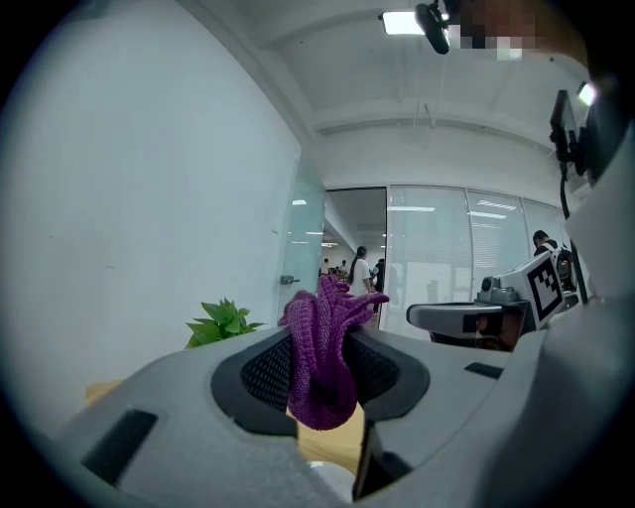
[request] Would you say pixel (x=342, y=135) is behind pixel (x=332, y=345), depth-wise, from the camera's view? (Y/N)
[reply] Y
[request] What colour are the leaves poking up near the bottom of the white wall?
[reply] bright green
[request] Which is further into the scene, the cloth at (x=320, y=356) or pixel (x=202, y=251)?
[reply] Pixel (x=202, y=251)
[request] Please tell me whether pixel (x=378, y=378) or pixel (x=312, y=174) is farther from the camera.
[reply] Pixel (x=312, y=174)
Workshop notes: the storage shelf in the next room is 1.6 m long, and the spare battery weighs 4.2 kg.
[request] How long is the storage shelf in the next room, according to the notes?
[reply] 1.6 m
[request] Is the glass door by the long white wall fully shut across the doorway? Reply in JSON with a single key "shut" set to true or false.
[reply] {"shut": false}
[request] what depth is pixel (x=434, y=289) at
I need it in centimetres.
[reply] 149.9 centimetres
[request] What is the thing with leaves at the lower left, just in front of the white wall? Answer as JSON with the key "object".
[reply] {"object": "plant"}
